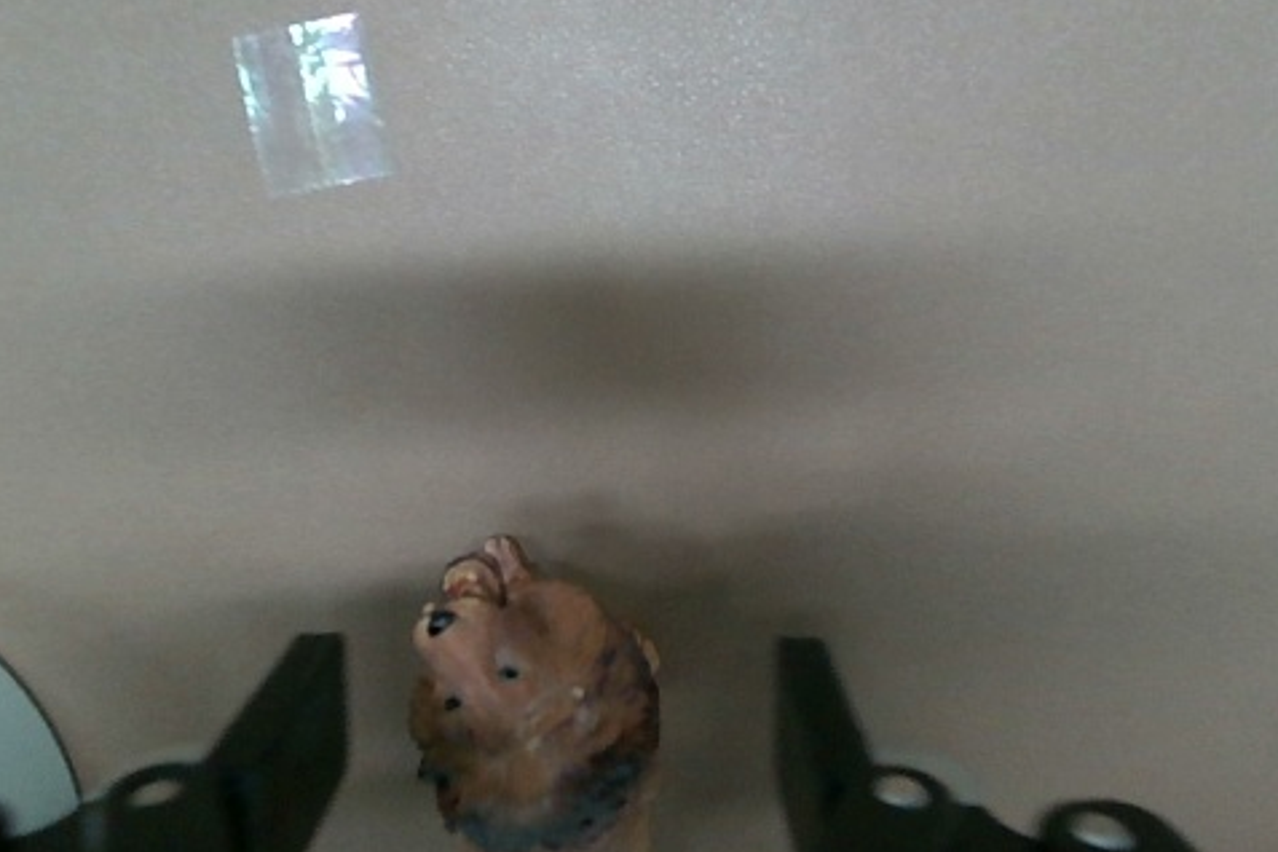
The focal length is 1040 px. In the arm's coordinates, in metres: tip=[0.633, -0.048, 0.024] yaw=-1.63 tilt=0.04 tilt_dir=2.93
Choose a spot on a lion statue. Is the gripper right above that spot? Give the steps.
Lion statue: pixel (534, 711)
Where the gripper would land: (559, 682)
Offset right in the picture ≈ -0.001 m
Offset up in the picture ≈ 0.014 m, after correcting for the viewing angle (in raw pixels, the point is below the landing spot)
Picture right, in the arm's axes = (cos(yaw), sin(yaw)) = (cos(-1.63), sin(-1.63)) = (-0.059, -0.998)
Picture up, in the arm's axes = (-sin(yaw), cos(yaw)) = (0.998, -0.059)
Move = offset right * picture right + offset up * picture up = -0.001 * (-0.059, -0.998) + 0.014 * (0.998, -0.059) = (0.014, 0.000) m
Target = tip + move = (0.633, -0.048) + (0.014, 0.000) = (0.647, -0.048) m
Distance to move = sqrt(0.014^2 + 0.000^2) = 0.014 m
Lined up (within 0.02 m)? 0.014 < 0.02, so yes
